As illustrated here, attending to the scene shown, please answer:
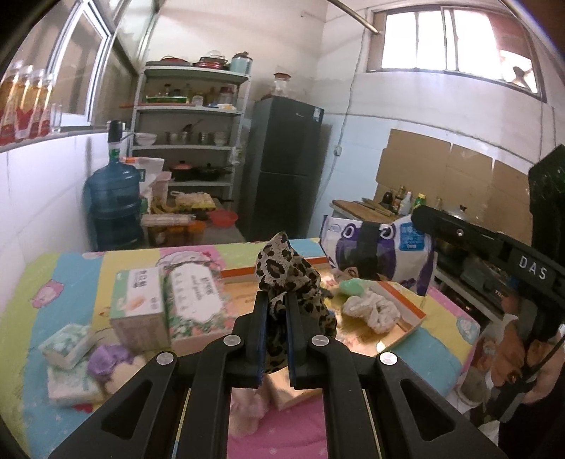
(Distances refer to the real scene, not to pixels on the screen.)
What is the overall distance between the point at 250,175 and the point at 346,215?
1.178m

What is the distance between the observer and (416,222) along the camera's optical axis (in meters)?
0.132

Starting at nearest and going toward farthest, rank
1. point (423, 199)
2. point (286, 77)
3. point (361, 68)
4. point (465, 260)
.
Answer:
point (465, 260)
point (423, 199)
point (361, 68)
point (286, 77)

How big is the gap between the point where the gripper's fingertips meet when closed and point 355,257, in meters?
0.085

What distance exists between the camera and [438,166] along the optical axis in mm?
1132

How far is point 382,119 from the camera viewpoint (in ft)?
4.895

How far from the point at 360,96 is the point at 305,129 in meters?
0.655

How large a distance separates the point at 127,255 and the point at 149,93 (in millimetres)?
2033

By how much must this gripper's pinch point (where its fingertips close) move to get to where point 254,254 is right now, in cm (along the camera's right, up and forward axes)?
(-5.3, 0.8, 34.4)

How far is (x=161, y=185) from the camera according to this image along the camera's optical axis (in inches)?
49.02

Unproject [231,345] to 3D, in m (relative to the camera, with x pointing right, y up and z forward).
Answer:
(-0.018, -0.039, 0.074)

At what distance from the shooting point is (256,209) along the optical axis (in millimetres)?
2058

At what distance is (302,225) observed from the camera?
2432mm

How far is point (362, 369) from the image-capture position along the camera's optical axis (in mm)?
65

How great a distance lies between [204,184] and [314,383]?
2.067m

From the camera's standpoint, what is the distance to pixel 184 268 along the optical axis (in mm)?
286

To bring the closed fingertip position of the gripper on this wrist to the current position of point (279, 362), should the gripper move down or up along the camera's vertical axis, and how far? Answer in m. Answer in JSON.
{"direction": "down", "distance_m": 0.034}

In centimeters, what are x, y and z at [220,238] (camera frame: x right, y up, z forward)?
(-30.5, 1.8, 110.9)

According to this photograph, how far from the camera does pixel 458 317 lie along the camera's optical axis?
35.8 centimetres

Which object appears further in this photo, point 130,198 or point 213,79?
point 213,79

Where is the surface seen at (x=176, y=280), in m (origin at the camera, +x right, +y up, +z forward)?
(-0.135, -0.051, 0.261)

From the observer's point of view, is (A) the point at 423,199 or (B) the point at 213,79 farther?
(B) the point at 213,79

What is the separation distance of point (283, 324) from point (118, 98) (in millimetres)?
2180

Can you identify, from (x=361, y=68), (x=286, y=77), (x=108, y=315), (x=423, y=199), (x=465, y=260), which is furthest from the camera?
(x=286, y=77)

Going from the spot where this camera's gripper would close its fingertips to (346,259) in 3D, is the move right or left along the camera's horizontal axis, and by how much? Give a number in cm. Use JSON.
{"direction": "right", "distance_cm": 6.1}

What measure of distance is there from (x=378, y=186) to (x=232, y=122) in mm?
1568
